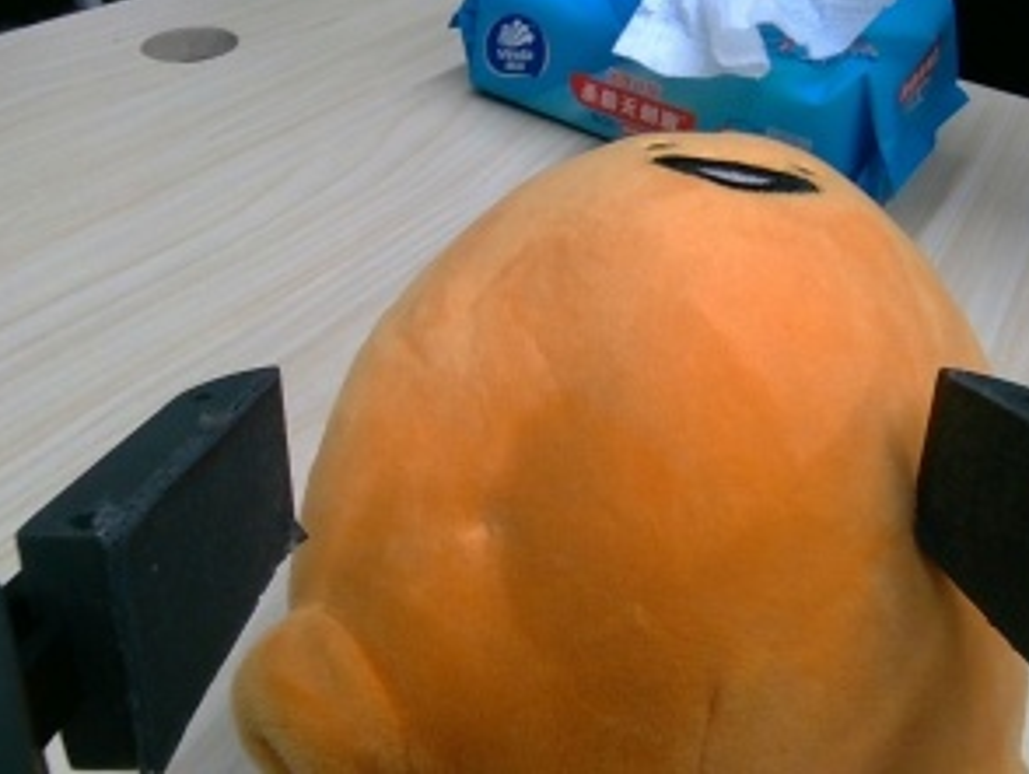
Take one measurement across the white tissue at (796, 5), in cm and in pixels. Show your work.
Physical size ≈ 9.1 cm
Edges: (642, 5), (887, 5)
Apparent size = 887 - 642 = 245 px
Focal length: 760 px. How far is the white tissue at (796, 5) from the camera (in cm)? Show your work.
Distance = focal length * physical size / apparent size = 760 * 9.1 / 245 = 28.2 cm
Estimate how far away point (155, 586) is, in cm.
6.4
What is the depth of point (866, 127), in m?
0.285
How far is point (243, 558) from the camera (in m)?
0.080
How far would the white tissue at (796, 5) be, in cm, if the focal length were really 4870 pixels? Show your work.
Distance = focal length * physical size / apparent size = 4870 * 9.1 / 245 = 180.9 cm
